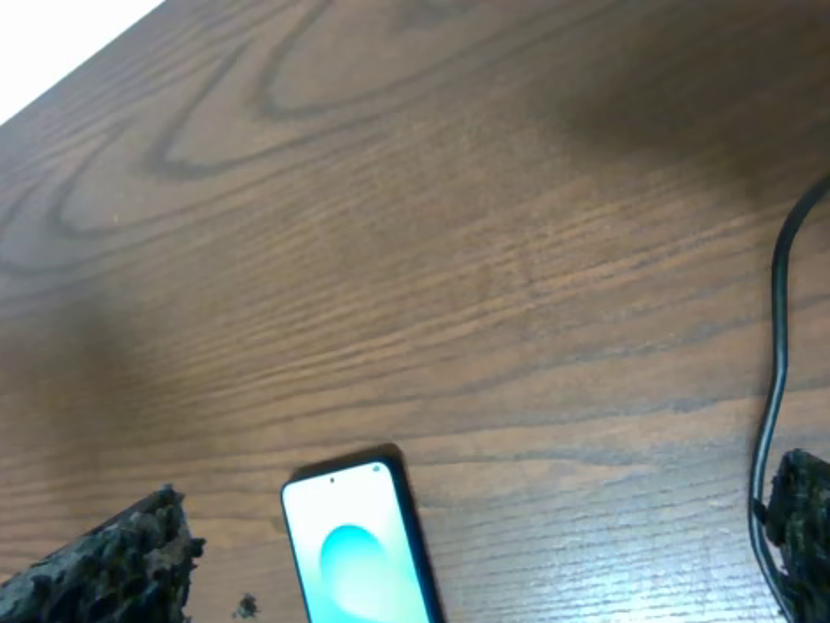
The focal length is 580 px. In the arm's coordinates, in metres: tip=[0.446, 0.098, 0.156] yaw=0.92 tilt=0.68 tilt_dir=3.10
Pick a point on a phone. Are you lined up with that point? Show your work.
Phone: at (362, 563)
Going straight down, the gripper lands at: (620, 436)
Offset right in the picture: about -0.126 m
Offset up in the picture: about -0.068 m
Picture right, in the arm's axes = (cos(yaw), sin(yaw)) = (cos(0.92), sin(0.92)) = (0.606, 0.796)
Picture up, in the arm's axes = (-sin(yaw), cos(yaw)) = (-0.796, 0.606)
Move = offset right * picture right + offset up * picture up = -0.126 * (0.606, 0.796) + (-0.068) * (-0.796, 0.606) = (-0.022, -0.142) m
Target = tip + move = (0.446, 0.098) + (-0.022, -0.142) = (0.424, -0.044) m
Distance to move = sqrt((-0.022)^2 + (-0.142)^2) = 0.144 m
Lined up (within 0.02 m)? 0.144 >= 0.02, so no
